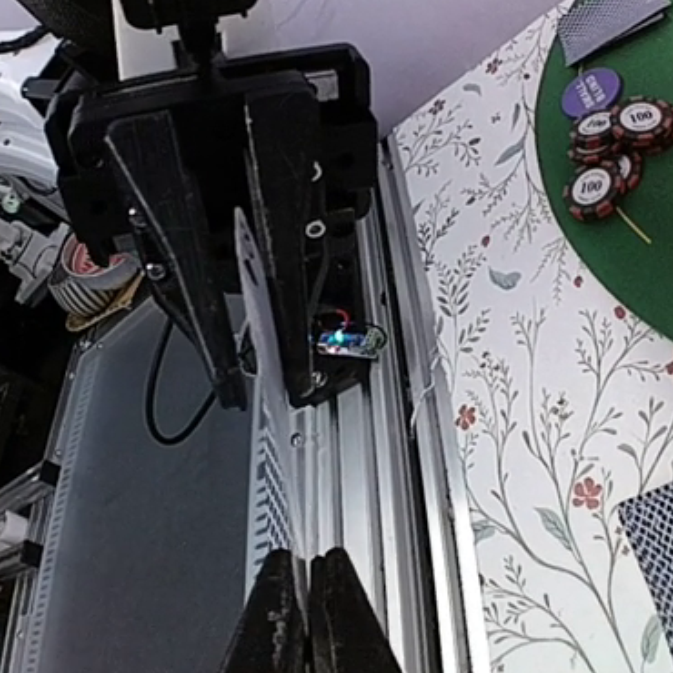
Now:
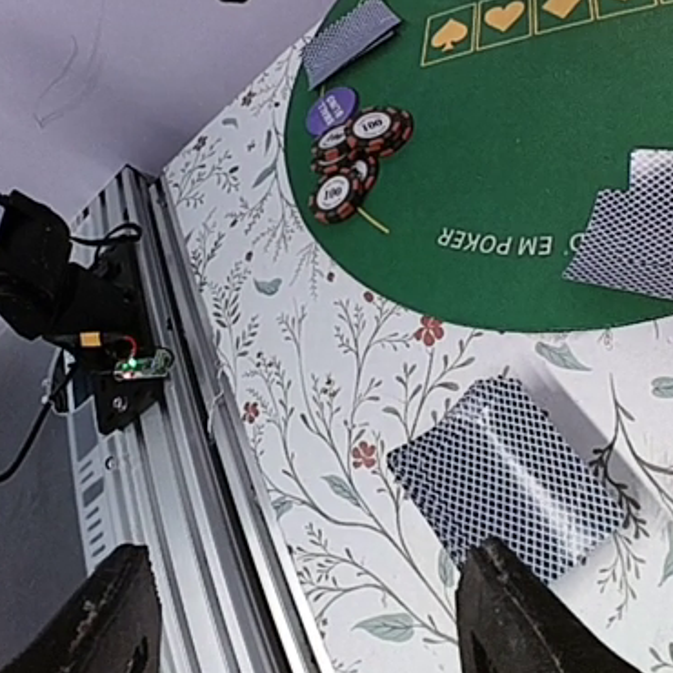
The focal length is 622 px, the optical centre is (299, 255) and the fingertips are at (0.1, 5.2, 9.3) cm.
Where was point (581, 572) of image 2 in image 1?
out of view
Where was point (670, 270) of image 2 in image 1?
out of view
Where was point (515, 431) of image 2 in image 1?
out of view
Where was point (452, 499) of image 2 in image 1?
out of view
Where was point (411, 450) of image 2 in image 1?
[648, 504]
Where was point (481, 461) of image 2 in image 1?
out of view
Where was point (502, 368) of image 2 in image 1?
out of view
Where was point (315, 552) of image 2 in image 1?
[509, 589]
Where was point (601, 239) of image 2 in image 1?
out of view
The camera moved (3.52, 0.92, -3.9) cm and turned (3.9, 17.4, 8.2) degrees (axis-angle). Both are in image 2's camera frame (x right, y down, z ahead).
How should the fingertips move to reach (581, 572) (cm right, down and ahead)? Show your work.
In image 1: out of view, so can't triangulate
Depth by eye ≈ 22.2 cm
Right of the camera ≈ 12.0 cm
Down from the camera ≈ 13.5 cm
Offset = (right, down, depth) - fingertips = (12.0, 13.5, 22.2) - (0.1, 5.2, 9.3) = (11.9, 8.3, 12.9) cm
Would closing now pinch that exact spot? no
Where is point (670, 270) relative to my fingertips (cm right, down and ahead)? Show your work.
In image 1: out of view, so can't triangulate
Depth by eye ≈ 25.3 cm
Right of the camera ≈ 17.2 cm
Down from the camera ≈ 0.7 cm
Offset = (right, down, depth) - fingertips = (17.2, 0.7, 25.3) - (0.1, 5.2, 9.3) = (17.1, -4.5, 16.0) cm
Would closing now pinch that exact spot? no
